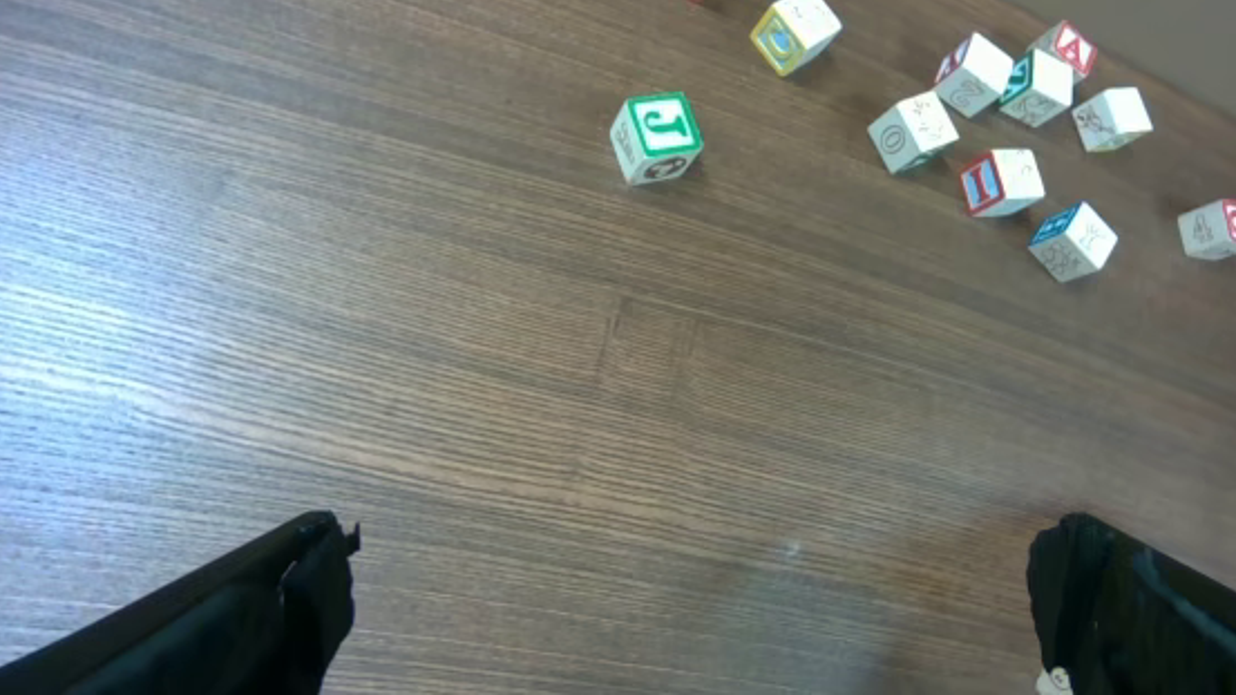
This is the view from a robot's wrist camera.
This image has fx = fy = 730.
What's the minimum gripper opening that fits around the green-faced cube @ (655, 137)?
3.9 cm

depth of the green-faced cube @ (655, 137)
32.2 cm

